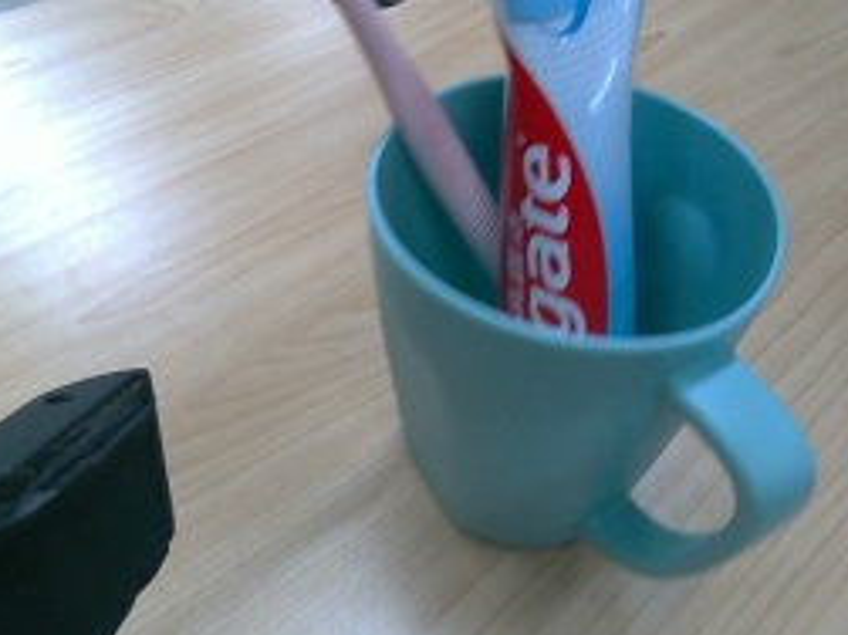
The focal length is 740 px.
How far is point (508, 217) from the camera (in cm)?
15.8
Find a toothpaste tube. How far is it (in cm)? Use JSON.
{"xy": [569, 38], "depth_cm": 13.4}
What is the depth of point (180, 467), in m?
0.220
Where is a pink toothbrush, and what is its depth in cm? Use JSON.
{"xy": [420, 119], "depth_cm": 15.2}
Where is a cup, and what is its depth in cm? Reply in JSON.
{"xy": [545, 413], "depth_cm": 14.4}
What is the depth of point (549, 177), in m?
0.144
